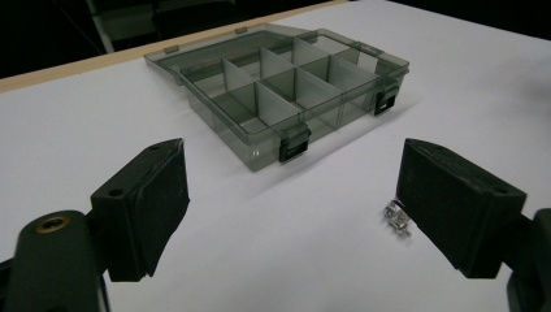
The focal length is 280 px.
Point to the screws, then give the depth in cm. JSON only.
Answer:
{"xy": [397, 217], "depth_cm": 19.9}

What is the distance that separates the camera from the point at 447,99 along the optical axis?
1.044 feet

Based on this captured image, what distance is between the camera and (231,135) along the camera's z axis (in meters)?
0.233

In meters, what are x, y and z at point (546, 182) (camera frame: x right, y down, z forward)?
(0.218, 0.021, 0.226)

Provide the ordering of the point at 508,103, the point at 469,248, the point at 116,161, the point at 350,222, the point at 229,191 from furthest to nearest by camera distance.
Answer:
the point at 508,103 > the point at 116,161 > the point at 229,191 > the point at 350,222 > the point at 469,248

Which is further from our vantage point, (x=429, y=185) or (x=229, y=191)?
(x=229, y=191)

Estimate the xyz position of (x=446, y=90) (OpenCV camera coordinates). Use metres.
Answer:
(0.204, -0.079, 0.335)

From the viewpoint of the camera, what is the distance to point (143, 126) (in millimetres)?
279

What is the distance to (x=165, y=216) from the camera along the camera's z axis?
0.266ft

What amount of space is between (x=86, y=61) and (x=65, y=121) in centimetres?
15.0

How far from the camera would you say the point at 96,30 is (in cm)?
129.5

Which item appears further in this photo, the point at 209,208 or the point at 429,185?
the point at 209,208

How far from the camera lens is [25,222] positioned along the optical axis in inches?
7.70

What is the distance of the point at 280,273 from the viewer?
0.556 ft

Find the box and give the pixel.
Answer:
[286,91]

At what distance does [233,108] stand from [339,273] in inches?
6.52

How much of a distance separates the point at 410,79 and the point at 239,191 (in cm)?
26.8

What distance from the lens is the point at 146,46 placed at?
0.429 meters

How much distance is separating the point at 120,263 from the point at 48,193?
202 mm
